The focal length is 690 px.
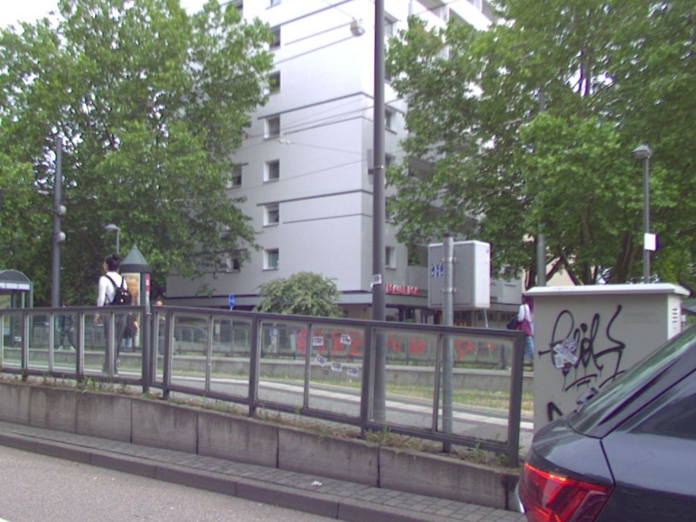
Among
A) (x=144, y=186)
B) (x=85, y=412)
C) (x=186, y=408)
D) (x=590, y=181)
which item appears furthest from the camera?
(x=144, y=186)

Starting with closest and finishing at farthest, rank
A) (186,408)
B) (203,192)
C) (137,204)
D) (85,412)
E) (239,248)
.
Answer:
(186,408), (85,412), (203,192), (137,204), (239,248)

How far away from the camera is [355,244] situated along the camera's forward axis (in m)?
40.1

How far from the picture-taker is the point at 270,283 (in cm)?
3551

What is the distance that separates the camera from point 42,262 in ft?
143

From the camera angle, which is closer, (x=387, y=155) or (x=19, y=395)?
(x=387, y=155)

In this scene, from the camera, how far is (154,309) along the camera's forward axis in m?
7.00

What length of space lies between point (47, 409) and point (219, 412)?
2.81 metres

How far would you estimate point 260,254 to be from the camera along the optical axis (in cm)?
4406

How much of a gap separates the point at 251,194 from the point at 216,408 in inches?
1540

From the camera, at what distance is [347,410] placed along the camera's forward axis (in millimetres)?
6419

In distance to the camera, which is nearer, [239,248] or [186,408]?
[186,408]

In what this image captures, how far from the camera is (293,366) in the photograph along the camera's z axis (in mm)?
16654

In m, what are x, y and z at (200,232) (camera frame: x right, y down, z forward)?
(-8.48, -1.61, 38.99)

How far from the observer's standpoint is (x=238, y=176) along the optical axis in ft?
151

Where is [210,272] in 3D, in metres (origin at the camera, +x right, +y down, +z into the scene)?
(-9.41, 0.70, 46.30)

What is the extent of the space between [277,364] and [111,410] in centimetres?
1018

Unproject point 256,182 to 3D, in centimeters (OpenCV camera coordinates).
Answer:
(-601, -496, 4456)

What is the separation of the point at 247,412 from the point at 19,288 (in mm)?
24131

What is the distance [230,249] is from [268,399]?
111 feet

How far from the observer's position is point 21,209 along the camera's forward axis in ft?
112

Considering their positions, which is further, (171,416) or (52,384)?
(52,384)

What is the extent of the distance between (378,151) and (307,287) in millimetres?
28152
